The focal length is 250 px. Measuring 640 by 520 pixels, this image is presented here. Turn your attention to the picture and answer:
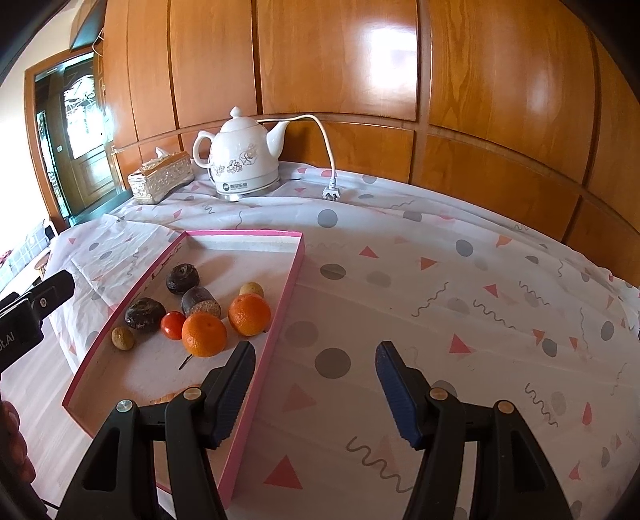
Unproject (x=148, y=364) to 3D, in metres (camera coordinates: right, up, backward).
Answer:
(-0.162, -0.083, -0.188)

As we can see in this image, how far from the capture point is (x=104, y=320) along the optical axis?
0.748 feet

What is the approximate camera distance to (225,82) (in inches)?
18.09

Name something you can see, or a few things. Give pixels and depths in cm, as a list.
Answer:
- white floral electric kettle (244, 160): 41.7 cm
- silver tissue box (160, 180): 50.8 cm
- pink-rimmed shallow box (294, 264): 25.8 cm
- red tomato (173, 325): 20.1 cm

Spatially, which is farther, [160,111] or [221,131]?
[160,111]

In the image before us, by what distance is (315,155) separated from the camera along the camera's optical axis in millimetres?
504

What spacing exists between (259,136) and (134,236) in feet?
1.057

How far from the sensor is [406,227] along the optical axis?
1.136ft

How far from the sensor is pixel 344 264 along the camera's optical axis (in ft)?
0.973

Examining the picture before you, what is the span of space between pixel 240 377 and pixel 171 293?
0.226 meters

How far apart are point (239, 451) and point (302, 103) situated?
1.907ft

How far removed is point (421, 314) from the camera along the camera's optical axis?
24.0 centimetres

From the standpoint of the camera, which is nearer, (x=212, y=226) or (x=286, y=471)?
(x=286, y=471)

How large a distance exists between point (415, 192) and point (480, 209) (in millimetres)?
135

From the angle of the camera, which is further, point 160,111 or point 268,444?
point 160,111

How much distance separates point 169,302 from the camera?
250 millimetres

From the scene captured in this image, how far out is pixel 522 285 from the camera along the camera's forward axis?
0.268 meters

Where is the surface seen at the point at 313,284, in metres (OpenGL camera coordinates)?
(-0.002, -0.006, -0.271)
